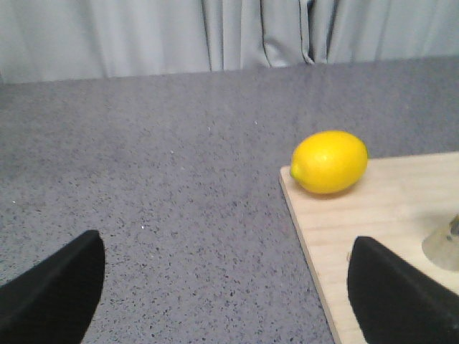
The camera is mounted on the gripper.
<question>Tell the distance of the fingers tips to the lemon located at (328, 161). I need it in centimeters.</question>
<answer>It measures 26.2 cm.</answer>
